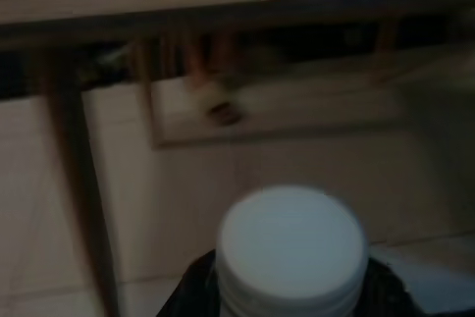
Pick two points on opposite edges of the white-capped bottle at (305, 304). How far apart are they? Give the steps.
Physical span ≈ 2.6 cm
Endpoints: (222, 303), (354, 306)
Apparent span = sqrt((354 - 222)^2 + (306 - 303)^2) = 132 px
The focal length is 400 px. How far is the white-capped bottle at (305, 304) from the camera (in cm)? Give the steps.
Distance from the camera = focal length * physical span / apparent span = 400 * 2.6 / 132 = 7.9 cm
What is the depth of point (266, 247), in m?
0.08
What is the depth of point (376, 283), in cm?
8.1
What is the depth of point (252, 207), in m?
0.09
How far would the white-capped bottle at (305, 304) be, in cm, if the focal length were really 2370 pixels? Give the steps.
Distance from the camera = focal length * physical span / apparent span = 2370 * 2.6 / 132 = 46.7 cm
